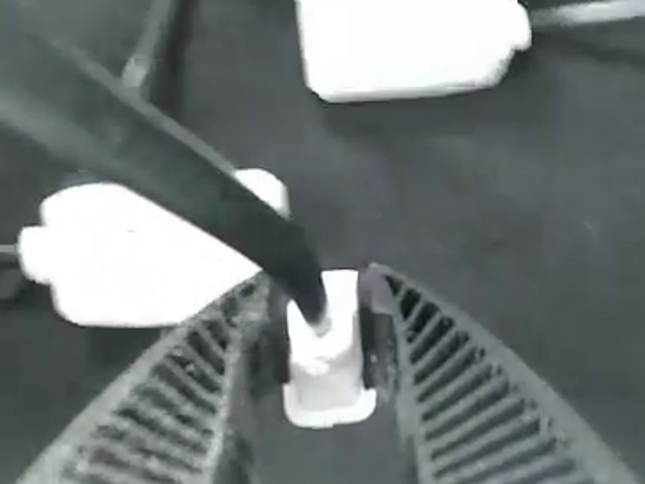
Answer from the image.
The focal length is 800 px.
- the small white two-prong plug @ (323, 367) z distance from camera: 0.124 m
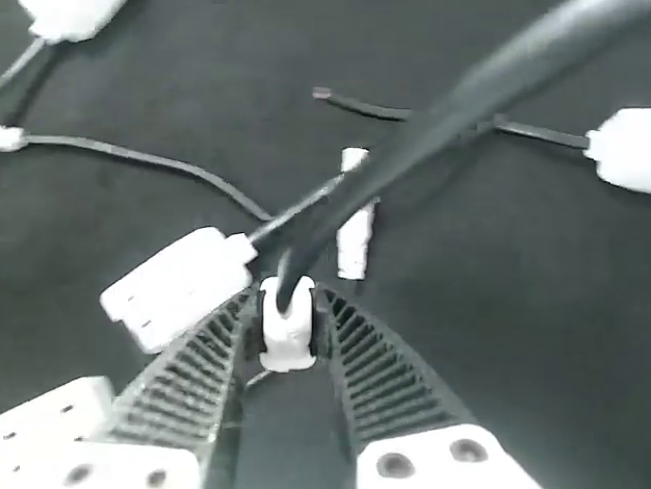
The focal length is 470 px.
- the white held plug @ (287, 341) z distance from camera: 0.121 m
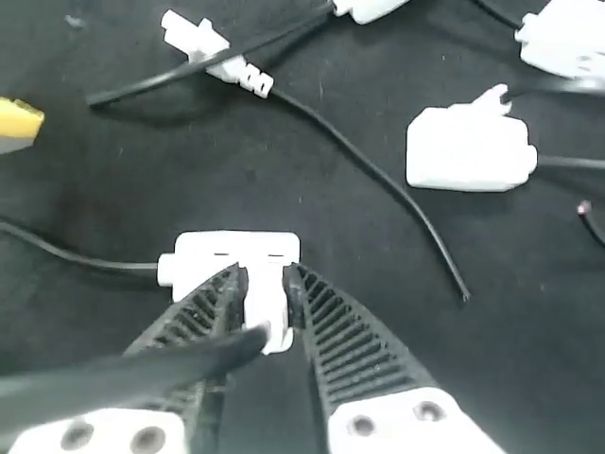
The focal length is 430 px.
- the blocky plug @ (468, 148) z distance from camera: 0.177 m
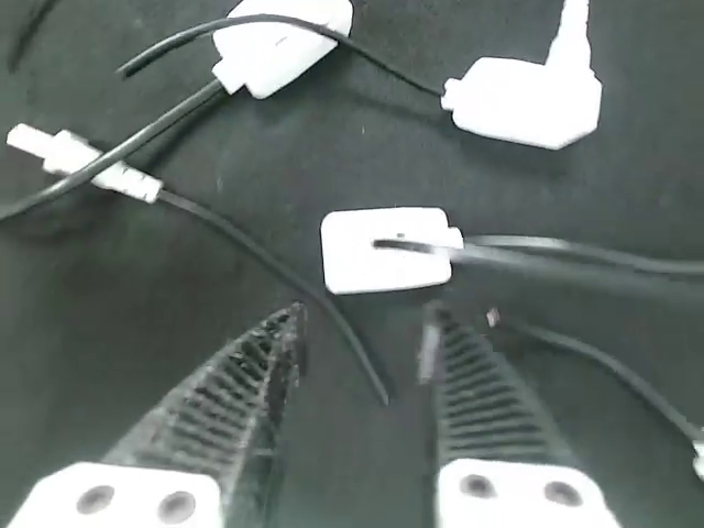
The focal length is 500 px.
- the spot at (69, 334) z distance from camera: 0.203 m
